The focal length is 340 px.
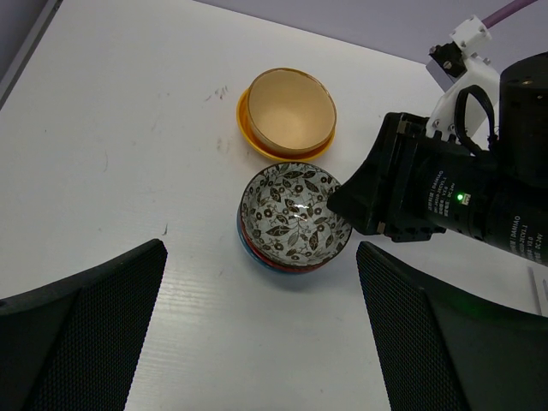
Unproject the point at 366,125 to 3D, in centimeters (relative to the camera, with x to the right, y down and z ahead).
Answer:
(14.0, -12.3, 50.2)

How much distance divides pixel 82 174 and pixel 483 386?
0.420 meters

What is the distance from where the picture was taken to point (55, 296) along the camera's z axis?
8.3cm

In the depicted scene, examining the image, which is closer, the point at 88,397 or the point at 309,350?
the point at 88,397

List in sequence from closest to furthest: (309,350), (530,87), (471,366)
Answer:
(471,366) → (530,87) → (309,350)

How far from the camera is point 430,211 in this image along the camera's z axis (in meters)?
0.244

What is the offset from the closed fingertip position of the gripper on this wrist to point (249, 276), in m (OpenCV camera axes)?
(-0.020, 0.060, 0.231)

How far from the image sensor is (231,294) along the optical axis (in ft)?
1.208

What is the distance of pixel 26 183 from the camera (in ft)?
1.206

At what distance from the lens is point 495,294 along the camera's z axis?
0.437 meters

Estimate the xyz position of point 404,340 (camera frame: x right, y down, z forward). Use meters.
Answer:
(0.038, 0.038, 0.096)

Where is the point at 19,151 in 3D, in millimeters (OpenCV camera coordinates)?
(-290, -64, 379)

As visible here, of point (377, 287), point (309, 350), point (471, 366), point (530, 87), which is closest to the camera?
point (471, 366)

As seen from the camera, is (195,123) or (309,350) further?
(195,123)

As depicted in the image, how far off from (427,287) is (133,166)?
1.249 feet

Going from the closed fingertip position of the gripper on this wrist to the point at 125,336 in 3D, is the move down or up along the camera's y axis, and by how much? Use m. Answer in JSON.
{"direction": "down", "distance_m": 0.025}

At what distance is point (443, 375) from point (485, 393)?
12 mm

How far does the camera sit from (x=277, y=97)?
0.424 meters

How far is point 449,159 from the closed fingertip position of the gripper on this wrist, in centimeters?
16.6

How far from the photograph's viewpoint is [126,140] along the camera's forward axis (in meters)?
0.412

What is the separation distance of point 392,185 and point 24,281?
360 mm

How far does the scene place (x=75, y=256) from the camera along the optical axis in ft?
1.147

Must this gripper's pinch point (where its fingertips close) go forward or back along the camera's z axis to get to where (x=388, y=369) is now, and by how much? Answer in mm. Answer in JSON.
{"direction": "back", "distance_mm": 40}

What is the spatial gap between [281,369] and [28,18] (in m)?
0.571

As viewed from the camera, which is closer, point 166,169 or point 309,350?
point 309,350

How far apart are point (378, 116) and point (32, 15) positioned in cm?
52.2

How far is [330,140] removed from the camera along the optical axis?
41.3cm
